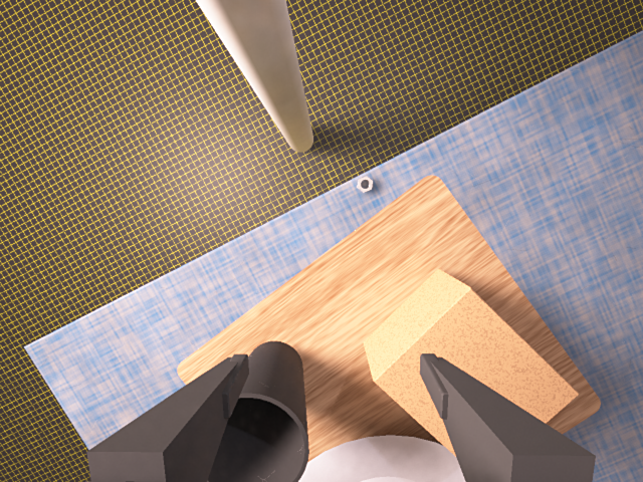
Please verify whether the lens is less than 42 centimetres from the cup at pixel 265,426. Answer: yes
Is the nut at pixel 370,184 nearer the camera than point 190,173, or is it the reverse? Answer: the nut at pixel 370,184
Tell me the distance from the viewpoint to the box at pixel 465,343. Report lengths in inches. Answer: 10 inches
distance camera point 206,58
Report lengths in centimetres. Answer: 110 centimetres
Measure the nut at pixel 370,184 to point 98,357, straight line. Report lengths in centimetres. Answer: 32 centimetres
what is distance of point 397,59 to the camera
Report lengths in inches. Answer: 43 inches
